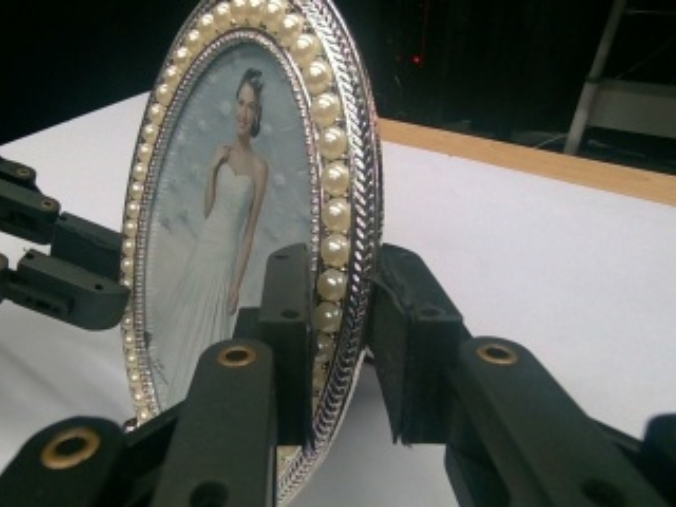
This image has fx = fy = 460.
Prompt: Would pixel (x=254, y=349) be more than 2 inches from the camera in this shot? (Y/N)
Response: Y

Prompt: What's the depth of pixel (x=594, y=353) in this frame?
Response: about 9.3 inches

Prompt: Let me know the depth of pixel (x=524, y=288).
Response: about 10.8 inches

